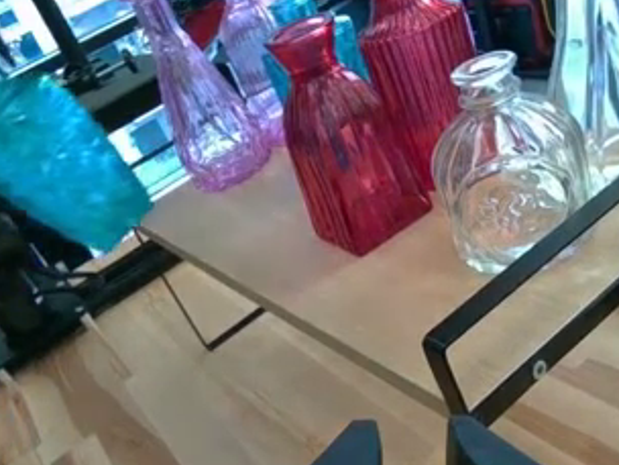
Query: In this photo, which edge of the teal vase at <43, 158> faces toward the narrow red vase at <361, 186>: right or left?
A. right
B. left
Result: A. right
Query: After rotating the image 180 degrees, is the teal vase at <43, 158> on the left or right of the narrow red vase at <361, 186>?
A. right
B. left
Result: A. right
